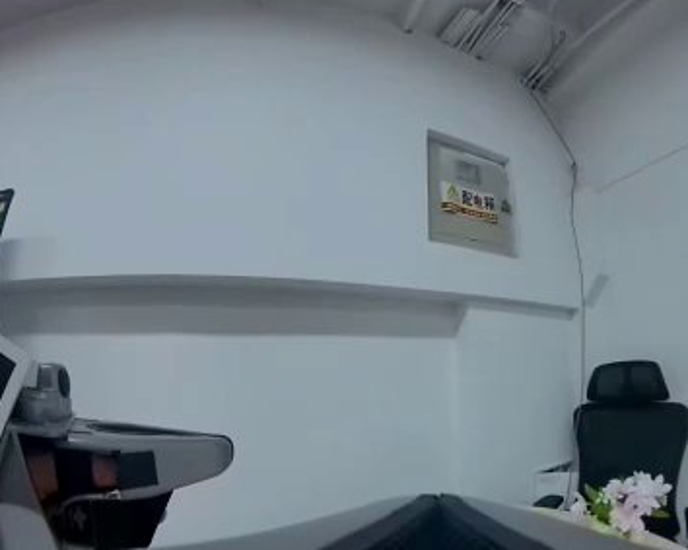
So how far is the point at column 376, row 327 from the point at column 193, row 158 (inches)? About 35.3 inches
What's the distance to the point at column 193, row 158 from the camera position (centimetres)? About 105.5 centimetres
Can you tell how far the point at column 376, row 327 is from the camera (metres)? About 1.104 metres
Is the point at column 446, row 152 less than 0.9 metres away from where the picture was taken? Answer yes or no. No
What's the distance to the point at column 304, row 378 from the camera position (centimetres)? About 100.0 centimetres
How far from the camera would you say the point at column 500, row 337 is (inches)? About 42.8 inches
